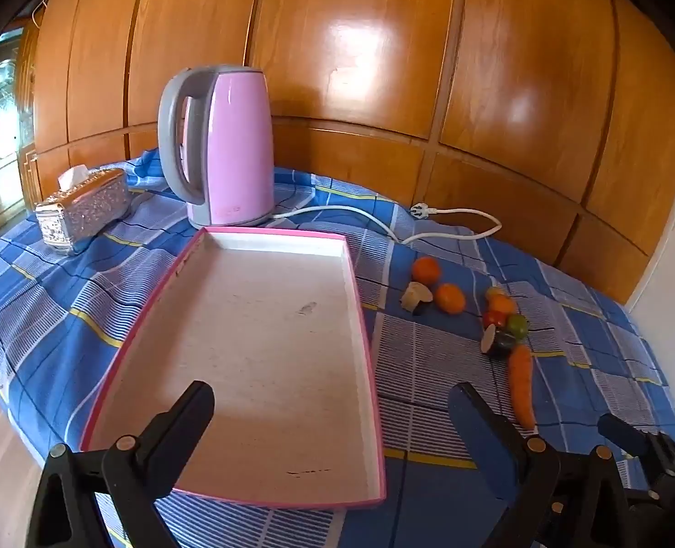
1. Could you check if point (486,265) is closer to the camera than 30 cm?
no
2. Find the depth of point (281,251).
Point (281,251) sits about 35.4 cm away.
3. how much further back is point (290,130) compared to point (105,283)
My estimate is 25.8 cm.
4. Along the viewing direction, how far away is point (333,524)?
About 11.7 cm from the camera.
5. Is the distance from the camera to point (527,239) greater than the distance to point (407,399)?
yes
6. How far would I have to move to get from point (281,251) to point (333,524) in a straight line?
About 30.4 cm.
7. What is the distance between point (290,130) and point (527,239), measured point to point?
Close to 56.2 cm.
